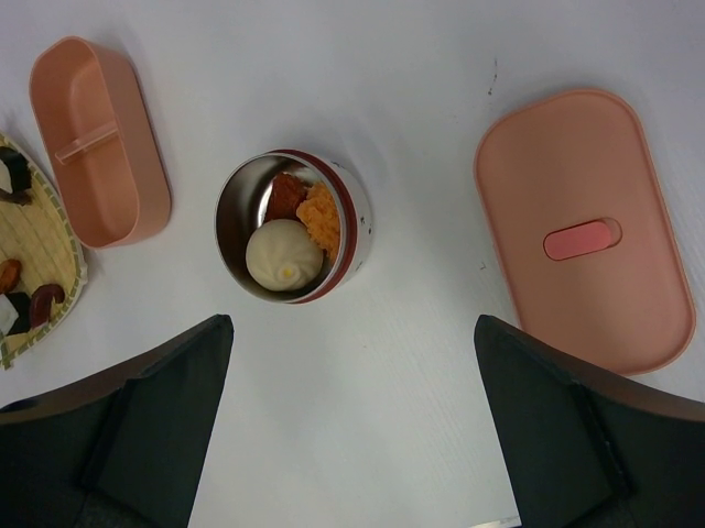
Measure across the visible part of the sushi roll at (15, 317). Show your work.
Real size ≈ 4.8 cm
Edges: (15, 293), (15, 333)
Apparent size = 333 - 293 = 40 px
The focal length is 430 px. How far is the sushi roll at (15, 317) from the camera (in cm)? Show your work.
Distance = focal length · real size / apparent size = 430 · 4.8 / 40 = 51.6 cm
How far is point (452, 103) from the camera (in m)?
0.30
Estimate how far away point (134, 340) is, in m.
0.47
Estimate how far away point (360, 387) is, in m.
0.37
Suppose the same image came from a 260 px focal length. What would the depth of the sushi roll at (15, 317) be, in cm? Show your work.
Distance = focal length · real size / apparent size = 260 · 4.8 / 40 = 31.2 cm
